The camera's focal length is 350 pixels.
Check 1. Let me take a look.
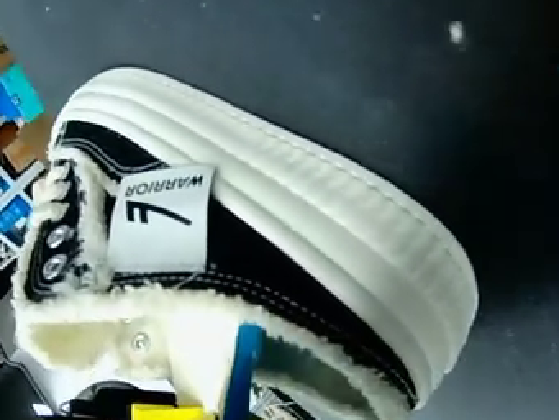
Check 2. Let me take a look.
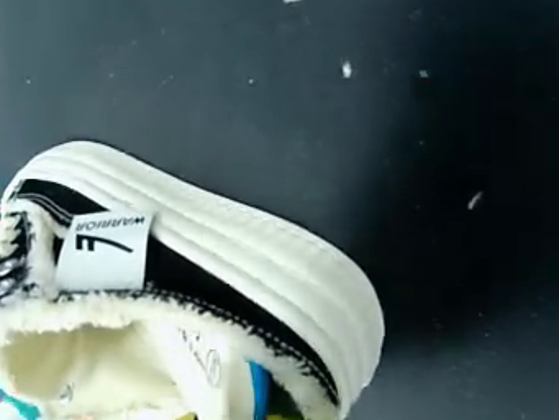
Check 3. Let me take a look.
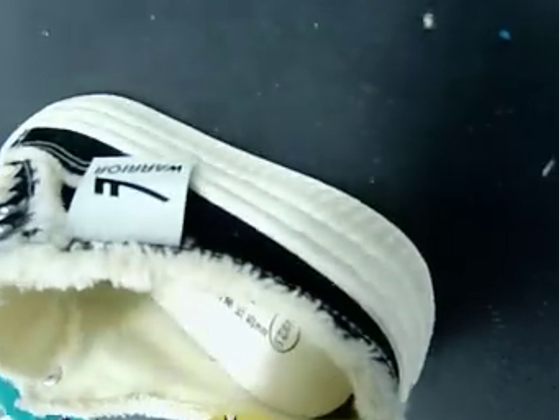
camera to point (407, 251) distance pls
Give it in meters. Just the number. 0.103
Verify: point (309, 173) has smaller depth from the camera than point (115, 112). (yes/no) yes
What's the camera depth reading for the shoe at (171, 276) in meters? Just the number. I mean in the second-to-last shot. 0.109
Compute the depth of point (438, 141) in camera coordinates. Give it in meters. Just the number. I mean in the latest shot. 0.093
